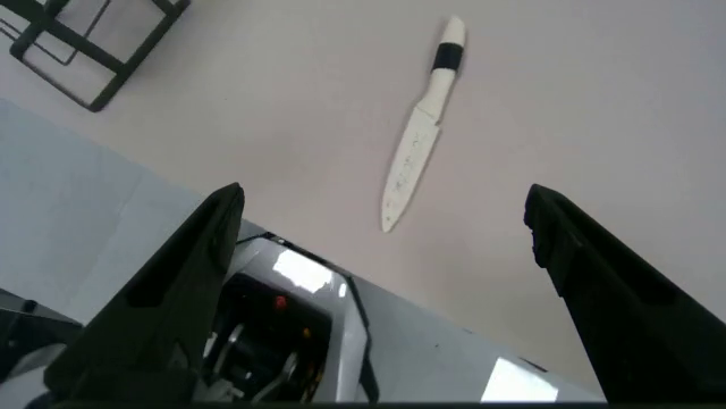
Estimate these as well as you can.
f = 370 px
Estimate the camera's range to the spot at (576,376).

0.268 m

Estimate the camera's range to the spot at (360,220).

0.288 m

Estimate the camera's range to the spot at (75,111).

0.322 m

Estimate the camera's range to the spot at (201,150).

0.307 m

